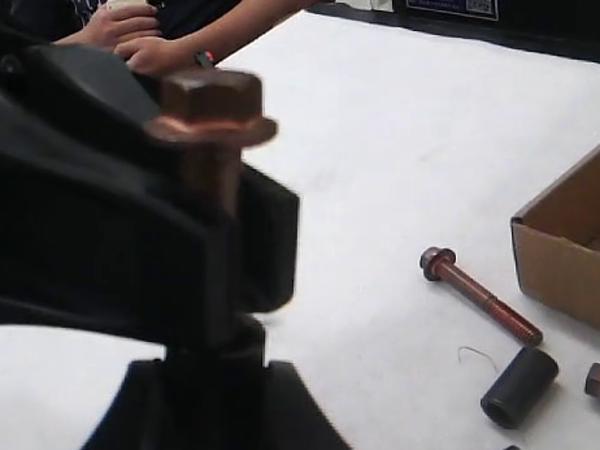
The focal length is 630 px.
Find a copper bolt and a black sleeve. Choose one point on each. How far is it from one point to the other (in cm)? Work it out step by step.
Copper bolt: at (212, 119), depth ≈ 8.6 cm
Black sleeve: at (42, 9), depth ≈ 120.7 cm
Difference across the image ≈ 51.3 cm
Depth difference = 120.7 − 8.6 = 112.1 cm
Total distance = √(difference across the image² + depth difference²) = √(51.3² + 112.1²) = 123.3 cm
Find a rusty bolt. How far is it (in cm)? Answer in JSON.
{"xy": [599, 379], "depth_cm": 25.8}
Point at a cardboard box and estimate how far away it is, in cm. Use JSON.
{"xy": [568, 246], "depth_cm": 27.8}
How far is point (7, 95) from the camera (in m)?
0.113
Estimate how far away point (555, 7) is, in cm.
53.5
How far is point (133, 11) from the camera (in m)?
1.029
